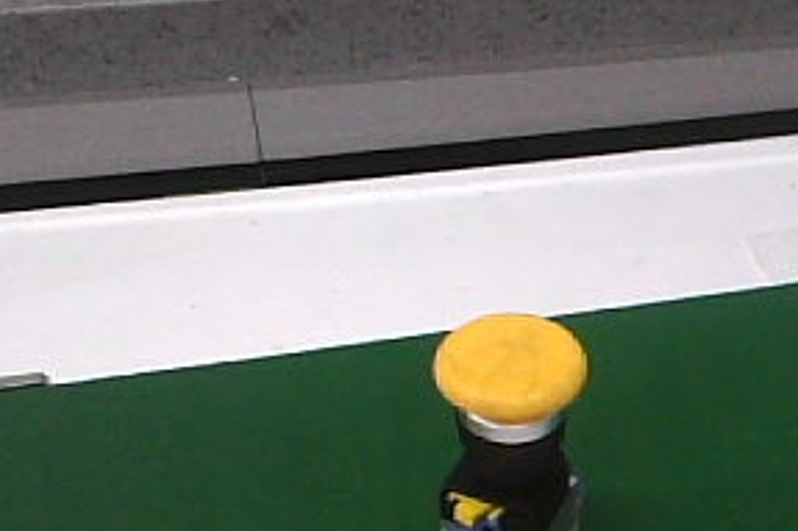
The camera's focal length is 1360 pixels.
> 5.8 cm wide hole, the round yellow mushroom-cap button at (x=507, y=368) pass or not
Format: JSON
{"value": true}
